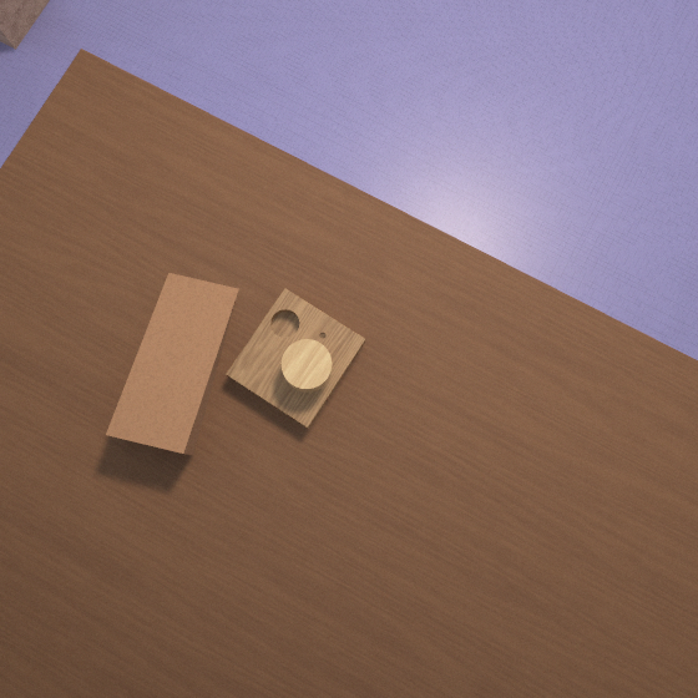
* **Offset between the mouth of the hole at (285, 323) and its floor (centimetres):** 1.0
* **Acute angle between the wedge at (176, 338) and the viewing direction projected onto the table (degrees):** 13
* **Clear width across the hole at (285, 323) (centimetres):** 2.8
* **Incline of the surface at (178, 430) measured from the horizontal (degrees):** 14
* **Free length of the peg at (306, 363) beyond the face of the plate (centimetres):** 2.4
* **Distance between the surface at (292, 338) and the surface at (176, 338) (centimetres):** 11.1
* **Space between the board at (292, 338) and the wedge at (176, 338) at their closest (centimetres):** 1.3
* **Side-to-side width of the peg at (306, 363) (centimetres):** 4.6
